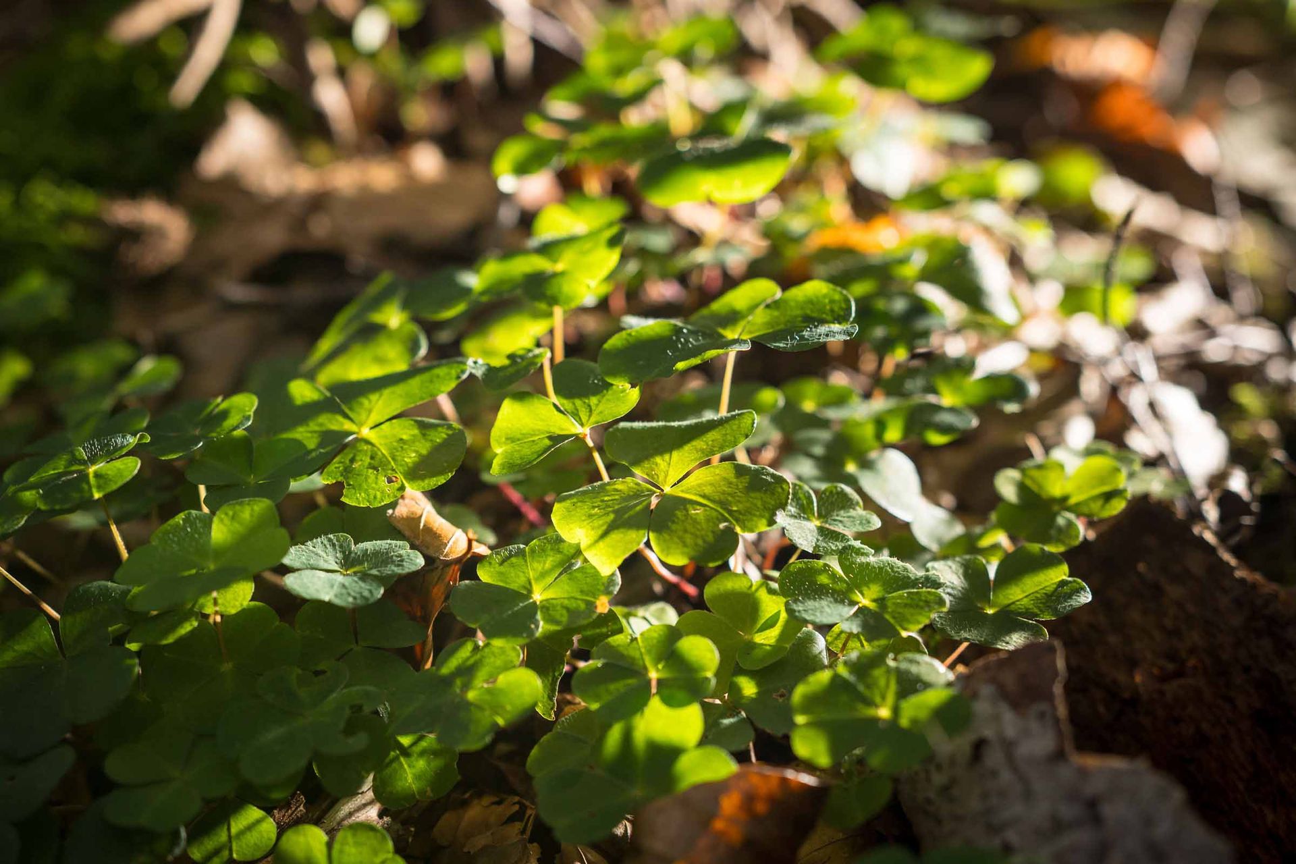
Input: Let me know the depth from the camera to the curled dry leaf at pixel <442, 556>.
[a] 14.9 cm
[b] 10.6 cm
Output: a
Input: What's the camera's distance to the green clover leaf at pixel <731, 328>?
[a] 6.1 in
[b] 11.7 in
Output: a
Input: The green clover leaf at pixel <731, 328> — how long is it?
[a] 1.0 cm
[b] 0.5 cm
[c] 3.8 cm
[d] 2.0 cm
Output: c
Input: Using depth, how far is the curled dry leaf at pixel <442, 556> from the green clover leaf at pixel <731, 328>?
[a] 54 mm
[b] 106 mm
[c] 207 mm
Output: a
